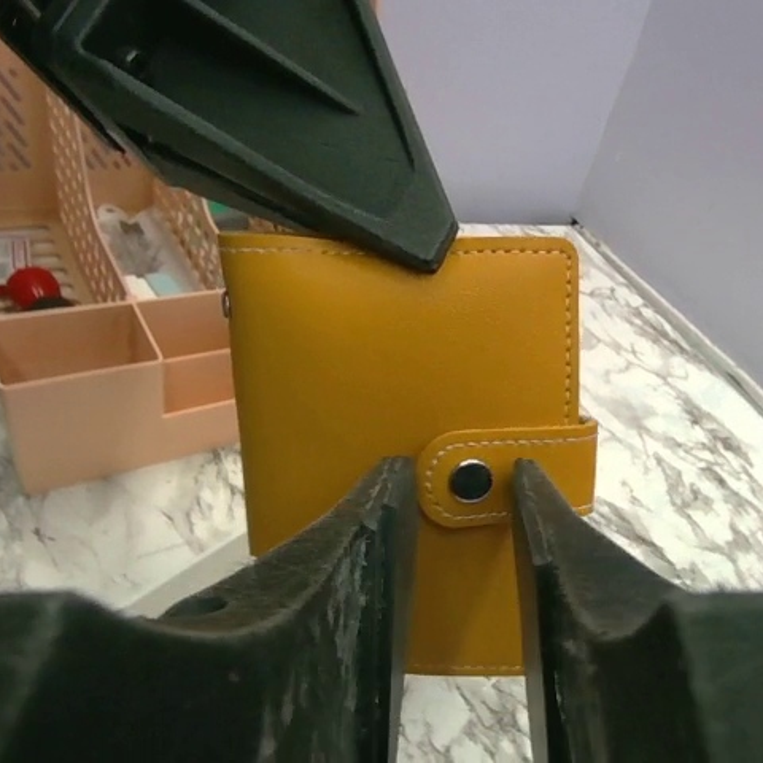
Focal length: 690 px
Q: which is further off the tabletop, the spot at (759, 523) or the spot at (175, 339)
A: the spot at (175, 339)
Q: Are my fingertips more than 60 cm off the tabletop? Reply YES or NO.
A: NO
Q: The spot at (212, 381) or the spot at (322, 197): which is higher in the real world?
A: the spot at (322, 197)
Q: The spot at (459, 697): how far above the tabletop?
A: 0.0 cm
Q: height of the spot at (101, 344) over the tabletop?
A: 6.3 cm
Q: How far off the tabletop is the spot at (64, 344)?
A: 6.7 cm
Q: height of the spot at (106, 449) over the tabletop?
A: 2.6 cm
